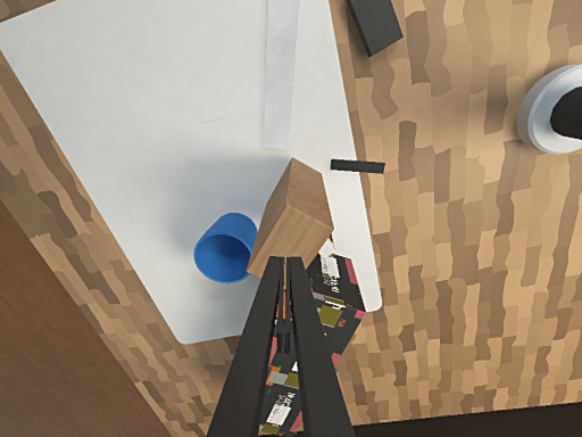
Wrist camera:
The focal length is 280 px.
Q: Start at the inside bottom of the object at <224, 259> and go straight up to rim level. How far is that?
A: 0.062 metres
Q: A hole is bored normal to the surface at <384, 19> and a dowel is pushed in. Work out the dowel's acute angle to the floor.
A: 90 degrees
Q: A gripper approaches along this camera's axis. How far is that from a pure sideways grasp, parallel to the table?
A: 65 degrees
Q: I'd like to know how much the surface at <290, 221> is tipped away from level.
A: 0 degrees
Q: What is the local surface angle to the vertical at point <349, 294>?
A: 0 degrees
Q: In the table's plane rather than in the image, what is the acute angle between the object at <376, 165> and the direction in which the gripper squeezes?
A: 2 degrees
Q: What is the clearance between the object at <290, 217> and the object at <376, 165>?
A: 0.011 metres
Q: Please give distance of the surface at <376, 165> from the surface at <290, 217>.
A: 0.180 metres
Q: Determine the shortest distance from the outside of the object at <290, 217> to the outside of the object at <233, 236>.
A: 0.027 metres
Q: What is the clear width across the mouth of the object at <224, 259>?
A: 0.066 metres
